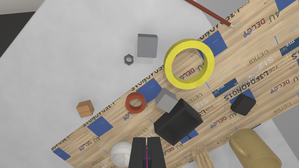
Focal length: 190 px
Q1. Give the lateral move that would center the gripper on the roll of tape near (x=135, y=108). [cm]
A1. Left 2.3 cm

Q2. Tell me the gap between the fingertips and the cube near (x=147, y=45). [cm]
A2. 25.4 cm

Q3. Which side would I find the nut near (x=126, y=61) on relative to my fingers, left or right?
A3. Left

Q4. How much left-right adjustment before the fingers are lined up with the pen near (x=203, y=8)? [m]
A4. Right 0.111 m

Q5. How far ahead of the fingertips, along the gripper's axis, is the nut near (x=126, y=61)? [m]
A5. 0.282 m

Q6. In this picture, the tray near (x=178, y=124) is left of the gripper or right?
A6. Right

